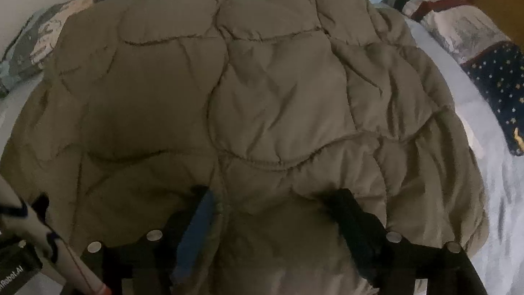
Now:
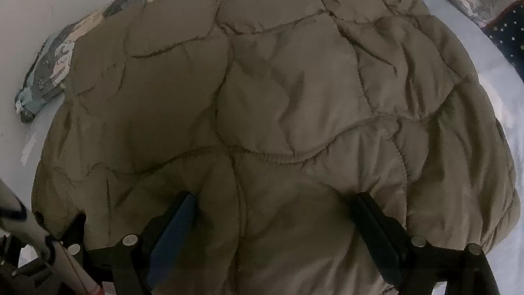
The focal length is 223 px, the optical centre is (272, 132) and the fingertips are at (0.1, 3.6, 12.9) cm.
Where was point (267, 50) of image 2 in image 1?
[264, 59]
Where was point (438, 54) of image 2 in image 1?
[420, 83]
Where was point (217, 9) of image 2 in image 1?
[217, 11]
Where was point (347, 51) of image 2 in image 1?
[339, 69]
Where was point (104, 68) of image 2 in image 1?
[93, 49]
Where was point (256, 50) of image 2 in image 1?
[253, 57]
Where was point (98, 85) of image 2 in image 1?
[84, 66]
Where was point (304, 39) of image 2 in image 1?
[299, 52]
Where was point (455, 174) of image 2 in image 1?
[432, 191]
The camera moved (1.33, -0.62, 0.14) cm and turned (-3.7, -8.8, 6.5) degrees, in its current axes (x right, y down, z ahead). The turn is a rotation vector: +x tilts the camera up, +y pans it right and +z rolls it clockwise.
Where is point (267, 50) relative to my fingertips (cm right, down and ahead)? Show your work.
Same point in image 1: (264, 59)
Lens distortion: small
Corrected for the turn = (264, 59) rotated by (3.7, 8.8, -6.5) degrees = (289, 42)
Parallax in x = 289 − 267 = 22 px
Pixels from centre = 289 − 272 = 17 px
Depth = (focal length × move right − pixels from centre × move ahead) ÷ parallax = (223 × 1.33 − 17 × 0.14) ÷ 22 = (296.59 − 2.38) ÷ 22 = 294.21 ÷ 22 = 13.4 cm
Right of the camera ≈ -0.3 cm
Down from the camera ≈ -5.1 cm
From the fingertips = (right, down, depth) − fingertips = (-0.3, -5.1, 13.4) − (0.1, 3.6, 12.9) = (-0.4, -8.7, 0.5) cm
Would the fingertips close on that exact spot? no
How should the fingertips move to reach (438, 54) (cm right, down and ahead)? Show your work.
Same point in image 1: (420, 83)
Lens distortion: too large to triangulate
Depth ≈ 14.1 cm
Right of the camera ≈ 14.1 cm
Down from the camera ≈ -6.6 cm
From the fingertips = (right, down, depth) − fingertips = (14.1, -6.6, 14.1) − (0.1, 3.6, 12.9) = (14.0, -10.2, 1.2) cm
Would the fingertips close on that exact spot? no
